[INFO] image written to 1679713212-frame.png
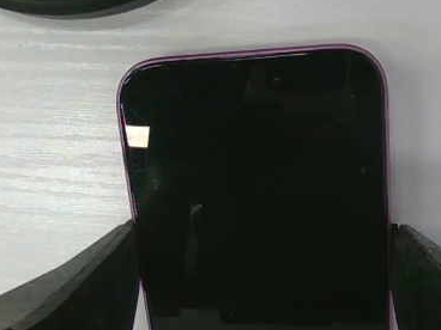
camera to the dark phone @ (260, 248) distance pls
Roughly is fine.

144 mm

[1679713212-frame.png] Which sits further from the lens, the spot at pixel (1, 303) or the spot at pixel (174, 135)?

the spot at pixel (174, 135)

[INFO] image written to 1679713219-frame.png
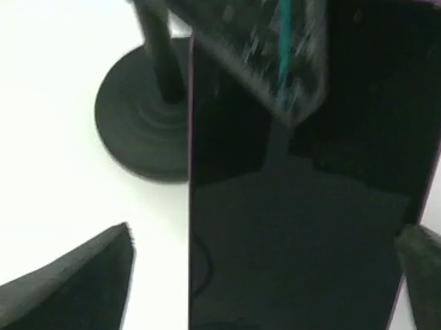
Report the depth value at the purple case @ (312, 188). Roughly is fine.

150 mm

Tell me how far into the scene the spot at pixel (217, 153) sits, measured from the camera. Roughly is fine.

155 mm

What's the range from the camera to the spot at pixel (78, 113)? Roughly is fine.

377 mm

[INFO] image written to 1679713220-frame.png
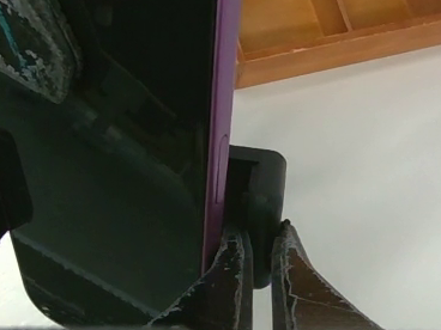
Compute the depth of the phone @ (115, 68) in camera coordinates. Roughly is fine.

111 mm

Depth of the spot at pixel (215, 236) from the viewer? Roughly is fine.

133 mm

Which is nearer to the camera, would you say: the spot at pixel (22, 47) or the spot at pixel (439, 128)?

the spot at pixel (22, 47)

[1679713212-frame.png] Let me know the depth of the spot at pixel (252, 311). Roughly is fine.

149 mm

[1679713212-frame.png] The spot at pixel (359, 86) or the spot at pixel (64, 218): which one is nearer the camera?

the spot at pixel (359, 86)

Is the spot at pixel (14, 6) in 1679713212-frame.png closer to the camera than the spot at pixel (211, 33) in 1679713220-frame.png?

no

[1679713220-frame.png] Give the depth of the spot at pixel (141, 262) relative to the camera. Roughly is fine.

147 mm

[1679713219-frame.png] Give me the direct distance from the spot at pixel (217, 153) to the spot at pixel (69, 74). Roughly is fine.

268 mm

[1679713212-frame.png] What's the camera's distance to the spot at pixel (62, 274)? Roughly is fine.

106 mm

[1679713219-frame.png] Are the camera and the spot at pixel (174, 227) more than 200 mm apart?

yes

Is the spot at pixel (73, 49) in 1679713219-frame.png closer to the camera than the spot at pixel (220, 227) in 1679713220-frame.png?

no

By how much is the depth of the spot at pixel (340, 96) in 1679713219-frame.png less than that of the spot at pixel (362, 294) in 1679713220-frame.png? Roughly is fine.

231 mm

